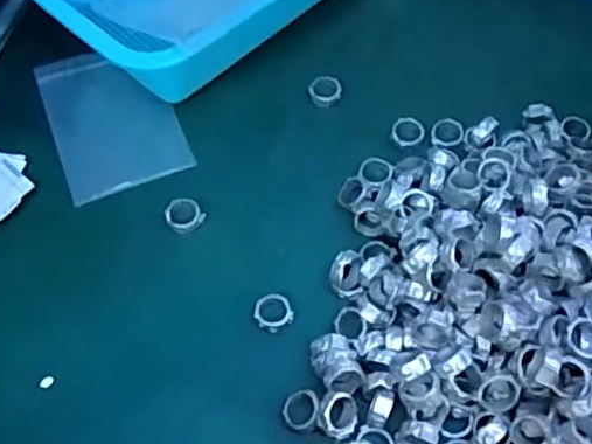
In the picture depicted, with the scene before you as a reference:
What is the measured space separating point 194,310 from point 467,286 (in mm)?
161

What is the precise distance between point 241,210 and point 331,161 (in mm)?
68

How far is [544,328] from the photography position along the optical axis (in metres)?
0.35

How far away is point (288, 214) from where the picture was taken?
1.460ft

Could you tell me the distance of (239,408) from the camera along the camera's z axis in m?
0.38

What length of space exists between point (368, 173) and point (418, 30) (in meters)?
0.16

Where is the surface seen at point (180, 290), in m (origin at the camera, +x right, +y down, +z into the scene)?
(-0.069, 0.041, 0.420)

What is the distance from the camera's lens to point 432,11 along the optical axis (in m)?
0.55

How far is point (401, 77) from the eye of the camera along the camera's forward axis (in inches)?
19.98

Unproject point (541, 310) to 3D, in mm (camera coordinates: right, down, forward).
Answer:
(129, 47, 352)

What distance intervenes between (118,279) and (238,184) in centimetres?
9.6

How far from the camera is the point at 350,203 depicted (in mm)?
432

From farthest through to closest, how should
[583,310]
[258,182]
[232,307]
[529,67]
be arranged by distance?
1. [529,67]
2. [258,182]
3. [232,307]
4. [583,310]

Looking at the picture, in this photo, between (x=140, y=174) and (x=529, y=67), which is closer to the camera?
(x=140, y=174)

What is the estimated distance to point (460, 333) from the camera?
0.37m

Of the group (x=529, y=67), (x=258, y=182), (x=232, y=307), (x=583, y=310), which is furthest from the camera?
(x=529, y=67)

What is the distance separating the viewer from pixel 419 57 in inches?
20.72

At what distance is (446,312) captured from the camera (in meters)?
0.36

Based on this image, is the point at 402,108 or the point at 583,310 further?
the point at 402,108

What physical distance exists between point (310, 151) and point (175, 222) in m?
0.10

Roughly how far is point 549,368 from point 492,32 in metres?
0.33

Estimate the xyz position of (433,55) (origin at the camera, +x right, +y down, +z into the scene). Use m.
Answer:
(0.108, -0.130, 0.532)

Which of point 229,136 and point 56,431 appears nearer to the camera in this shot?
point 56,431
